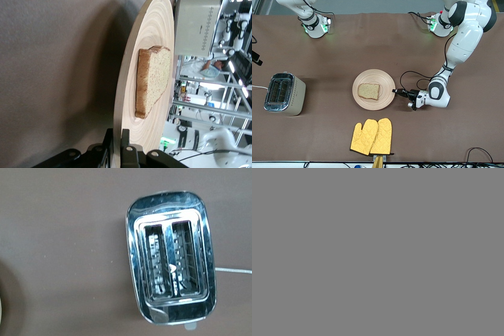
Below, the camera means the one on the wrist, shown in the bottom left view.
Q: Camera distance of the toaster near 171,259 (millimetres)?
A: roughly 437 mm
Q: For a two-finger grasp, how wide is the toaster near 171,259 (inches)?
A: roughly 6.1 in
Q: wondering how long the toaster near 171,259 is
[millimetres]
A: roughly 248 mm
